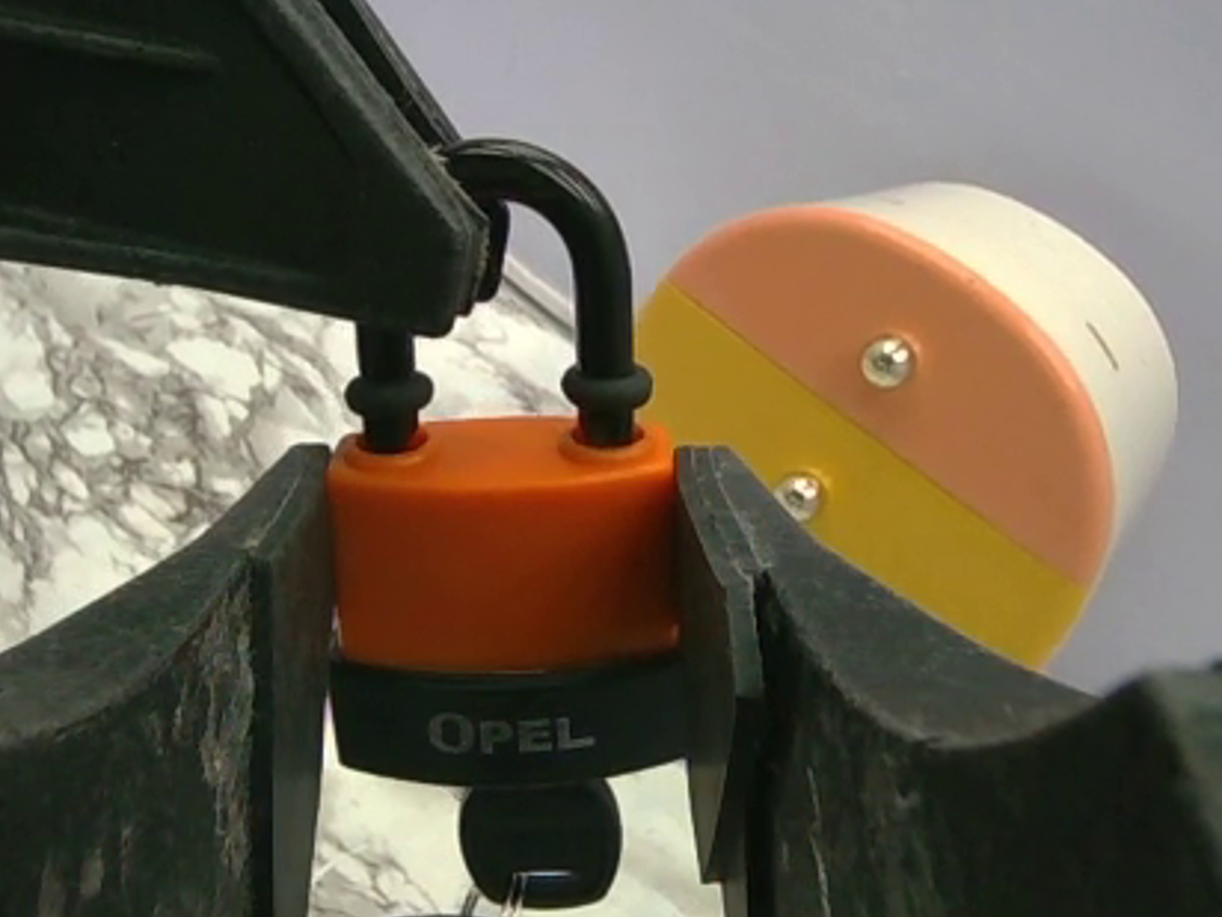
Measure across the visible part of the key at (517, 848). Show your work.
Actual size ≈ 2.0 cm
Opposite edges: (461, 851), (621, 843)
Size in pixels = √((621 - 461)² + (851 - 843)²) = 160 px
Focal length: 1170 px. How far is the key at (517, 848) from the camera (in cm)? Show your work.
Depth = focal length · actual size / size in pixels = 1170 · 2.0 / 160 = 14.6 cm
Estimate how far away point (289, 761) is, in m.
0.111
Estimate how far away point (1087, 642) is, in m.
0.682
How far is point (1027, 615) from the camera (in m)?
0.461
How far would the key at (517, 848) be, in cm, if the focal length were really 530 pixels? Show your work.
Depth = focal length · actual size / size in pixels = 530 · 2.0 / 160 = 6.6 cm
